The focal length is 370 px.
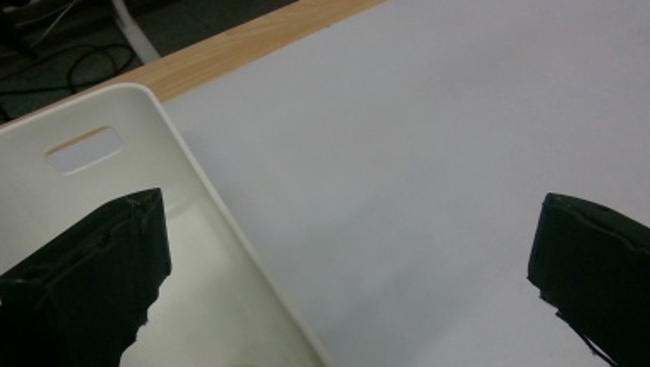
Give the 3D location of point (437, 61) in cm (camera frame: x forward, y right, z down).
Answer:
(36.5, 11.0, -12.0)

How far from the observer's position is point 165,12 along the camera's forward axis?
62.91 inches

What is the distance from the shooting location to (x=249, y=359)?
0.674ft

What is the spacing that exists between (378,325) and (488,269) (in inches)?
3.23

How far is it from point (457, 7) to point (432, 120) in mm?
189

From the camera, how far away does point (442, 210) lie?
0.868 ft

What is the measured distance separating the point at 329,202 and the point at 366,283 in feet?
0.216

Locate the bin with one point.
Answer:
[83,210]

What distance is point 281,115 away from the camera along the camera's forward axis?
0.320 metres

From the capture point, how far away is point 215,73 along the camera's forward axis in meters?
0.392

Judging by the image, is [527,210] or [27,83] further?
[27,83]

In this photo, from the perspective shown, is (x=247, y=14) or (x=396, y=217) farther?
(x=247, y=14)

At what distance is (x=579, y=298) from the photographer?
0.074m

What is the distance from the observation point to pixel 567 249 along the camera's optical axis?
7.6cm

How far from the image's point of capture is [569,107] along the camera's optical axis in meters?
0.328

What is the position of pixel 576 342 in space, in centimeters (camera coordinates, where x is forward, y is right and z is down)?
(21.3, 14.5, 9.2)

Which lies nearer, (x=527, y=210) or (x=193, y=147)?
(x=527, y=210)

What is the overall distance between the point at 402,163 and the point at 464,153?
0.052 m
